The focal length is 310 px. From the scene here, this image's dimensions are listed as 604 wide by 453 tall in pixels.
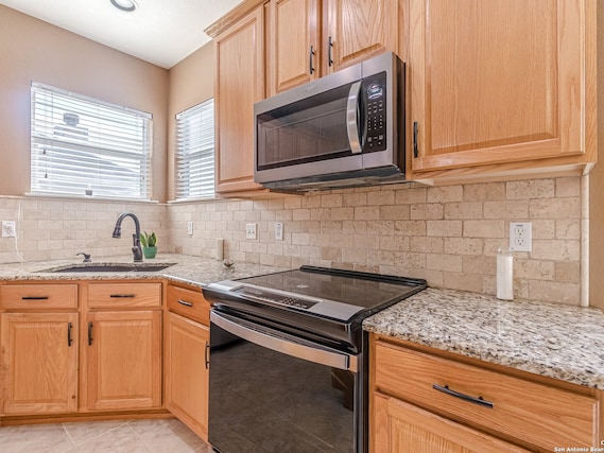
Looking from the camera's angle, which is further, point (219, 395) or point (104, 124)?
point (104, 124)

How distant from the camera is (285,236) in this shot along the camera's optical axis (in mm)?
2091

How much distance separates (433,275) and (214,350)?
43.2 inches

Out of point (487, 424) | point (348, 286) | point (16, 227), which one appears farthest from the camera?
point (16, 227)

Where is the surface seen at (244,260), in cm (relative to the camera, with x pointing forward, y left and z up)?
(234, 43, -26)

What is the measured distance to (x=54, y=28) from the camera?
2.43m

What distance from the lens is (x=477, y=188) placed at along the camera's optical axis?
134 cm

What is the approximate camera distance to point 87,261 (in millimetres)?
2376

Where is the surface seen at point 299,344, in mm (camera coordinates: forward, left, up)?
(1102, 7, -419)

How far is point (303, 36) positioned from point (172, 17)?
4.40 feet

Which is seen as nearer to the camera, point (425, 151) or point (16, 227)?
point (425, 151)

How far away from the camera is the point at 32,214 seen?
234 cm

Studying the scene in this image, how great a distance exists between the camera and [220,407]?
147cm

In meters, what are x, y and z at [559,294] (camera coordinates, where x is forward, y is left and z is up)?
(1.15, -0.97, -0.26)

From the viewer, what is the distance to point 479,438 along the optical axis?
30.8 inches

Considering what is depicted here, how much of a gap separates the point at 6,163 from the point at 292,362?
2541 millimetres

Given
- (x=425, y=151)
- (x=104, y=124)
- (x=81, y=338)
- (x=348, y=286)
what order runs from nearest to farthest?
(x=425, y=151) < (x=348, y=286) < (x=81, y=338) < (x=104, y=124)

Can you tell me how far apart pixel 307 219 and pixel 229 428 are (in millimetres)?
1167

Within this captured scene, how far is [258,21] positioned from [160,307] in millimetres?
1781

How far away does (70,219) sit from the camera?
2.51m

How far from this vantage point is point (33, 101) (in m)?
2.35

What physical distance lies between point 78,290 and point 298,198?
142cm

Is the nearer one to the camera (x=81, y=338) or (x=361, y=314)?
(x=361, y=314)
